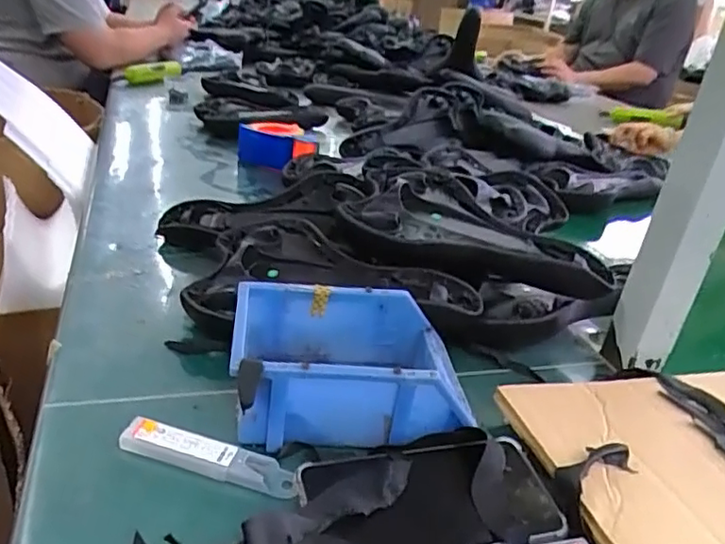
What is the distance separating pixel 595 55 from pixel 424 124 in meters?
1.321

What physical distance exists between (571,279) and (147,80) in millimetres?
1228

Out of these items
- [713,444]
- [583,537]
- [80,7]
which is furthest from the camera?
[80,7]

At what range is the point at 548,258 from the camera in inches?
23.56

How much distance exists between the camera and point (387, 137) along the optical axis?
1121mm

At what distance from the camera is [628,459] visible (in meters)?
0.459

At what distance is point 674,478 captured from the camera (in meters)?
0.456

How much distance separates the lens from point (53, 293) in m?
0.900

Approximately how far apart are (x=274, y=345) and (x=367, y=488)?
0.573 feet

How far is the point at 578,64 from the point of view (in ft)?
7.362

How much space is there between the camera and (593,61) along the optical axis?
7.260 feet

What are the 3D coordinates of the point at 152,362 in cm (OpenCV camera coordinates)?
(-18.3, 7.9, 52.4)

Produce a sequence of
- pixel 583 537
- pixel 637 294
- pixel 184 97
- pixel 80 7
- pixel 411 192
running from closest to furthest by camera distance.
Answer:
pixel 583 537 → pixel 637 294 → pixel 411 192 → pixel 184 97 → pixel 80 7

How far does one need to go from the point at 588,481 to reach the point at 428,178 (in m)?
0.364

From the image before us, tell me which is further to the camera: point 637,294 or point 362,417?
point 637,294

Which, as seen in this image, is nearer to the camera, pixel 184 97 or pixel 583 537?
pixel 583 537

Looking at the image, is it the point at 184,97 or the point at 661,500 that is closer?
the point at 661,500

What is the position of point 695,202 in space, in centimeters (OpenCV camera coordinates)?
(26.6, -5.6, 51.5)

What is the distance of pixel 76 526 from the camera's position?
1.197ft

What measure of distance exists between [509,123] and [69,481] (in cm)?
95.4

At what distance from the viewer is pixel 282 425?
43.8 cm

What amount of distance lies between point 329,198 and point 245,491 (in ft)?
1.228

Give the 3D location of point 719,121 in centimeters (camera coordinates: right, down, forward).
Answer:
(27.5, -11.6, 49.7)
